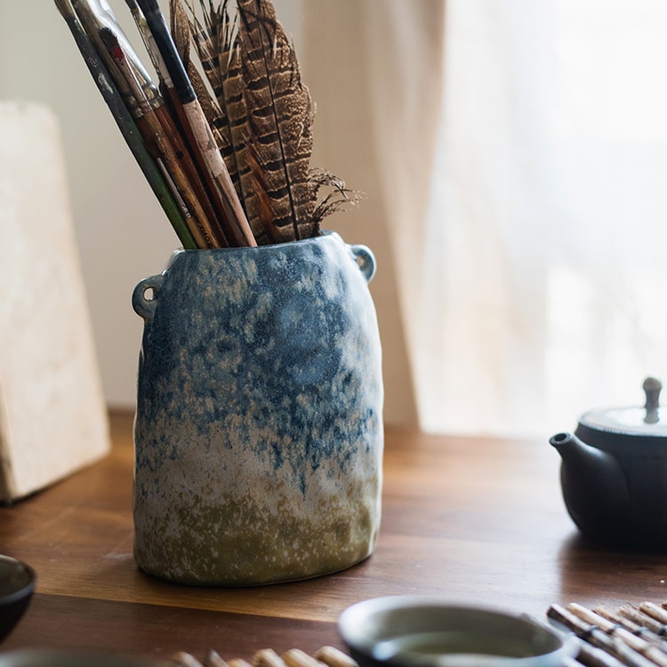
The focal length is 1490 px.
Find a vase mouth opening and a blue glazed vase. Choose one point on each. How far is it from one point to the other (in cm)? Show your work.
Vase mouth opening: at (266, 245), depth: about 89.5 cm
Blue glazed vase: at (258, 414), depth: about 87.2 cm
Gap in the image plane: about 10.0 cm
Depth gap = 89.5 - 87.2 = 2.3 cm
Straight-line distance = sqrt(gap in the image plane^2 + depth gap^2) = sqrt(10.0^2 + 2.3^2) = 10.3 cm
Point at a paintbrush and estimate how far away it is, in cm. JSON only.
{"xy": [162, 144], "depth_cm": 87.5}
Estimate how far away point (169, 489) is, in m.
0.888
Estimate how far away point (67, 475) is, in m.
1.145
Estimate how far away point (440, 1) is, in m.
1.232
